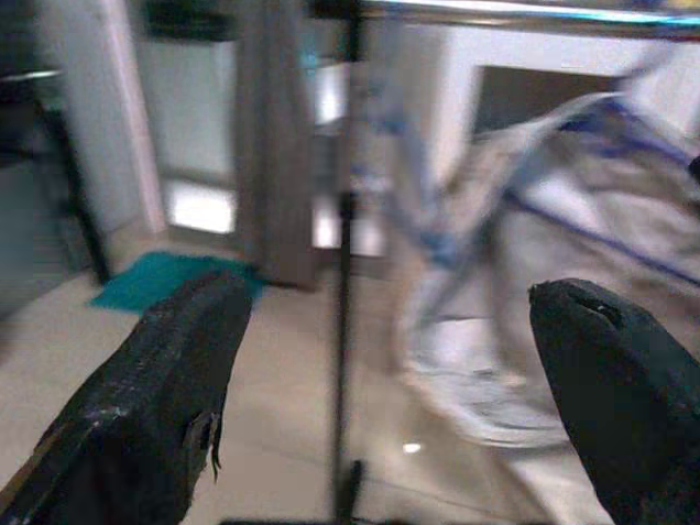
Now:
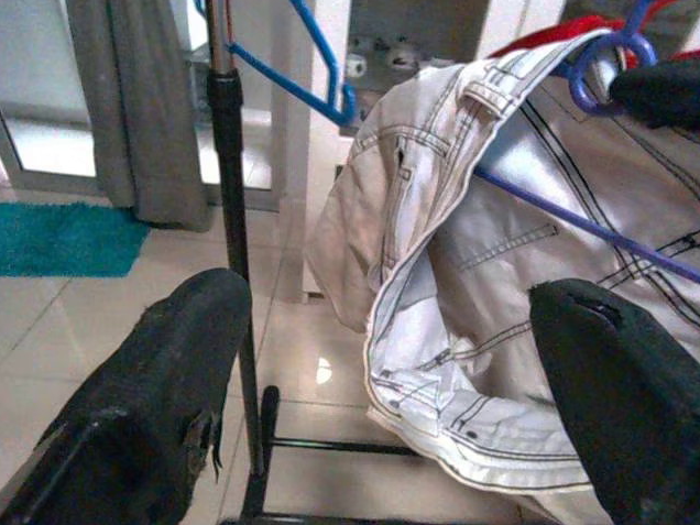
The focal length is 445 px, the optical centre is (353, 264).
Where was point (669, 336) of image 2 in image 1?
on the gripper
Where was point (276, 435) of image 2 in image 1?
[358, 511]
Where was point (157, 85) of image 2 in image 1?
[292, 162]
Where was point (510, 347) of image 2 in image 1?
hidden
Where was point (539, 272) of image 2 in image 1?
hidden
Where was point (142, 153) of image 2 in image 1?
[271, 219]
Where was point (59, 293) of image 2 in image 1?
hidden
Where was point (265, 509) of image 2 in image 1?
out of view
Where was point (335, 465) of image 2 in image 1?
out of view
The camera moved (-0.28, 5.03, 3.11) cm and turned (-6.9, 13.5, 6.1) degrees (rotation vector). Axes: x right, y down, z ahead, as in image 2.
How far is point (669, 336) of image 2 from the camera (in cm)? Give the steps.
Match in image 1: it moves with the camera, so can't triangulate
Depth by eye ≈ 7.2 cm
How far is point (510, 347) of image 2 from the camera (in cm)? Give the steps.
Match in image 1: hidden, so can't triangulate
Depth by eye ≈ 33.8 cm
